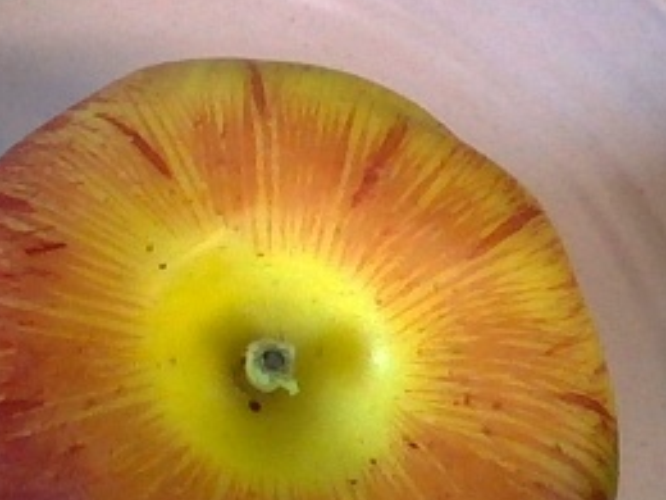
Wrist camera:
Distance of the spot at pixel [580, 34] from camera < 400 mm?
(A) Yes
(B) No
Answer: A
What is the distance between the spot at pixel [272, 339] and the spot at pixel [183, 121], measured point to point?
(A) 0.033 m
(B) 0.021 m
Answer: B
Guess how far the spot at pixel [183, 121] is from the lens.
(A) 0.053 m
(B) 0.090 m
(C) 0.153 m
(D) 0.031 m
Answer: B
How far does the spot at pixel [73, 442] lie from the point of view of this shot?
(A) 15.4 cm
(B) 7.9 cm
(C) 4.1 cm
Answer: B
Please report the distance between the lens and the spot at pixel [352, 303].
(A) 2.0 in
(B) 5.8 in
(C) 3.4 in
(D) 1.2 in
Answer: C
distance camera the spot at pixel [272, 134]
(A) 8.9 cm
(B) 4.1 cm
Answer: A
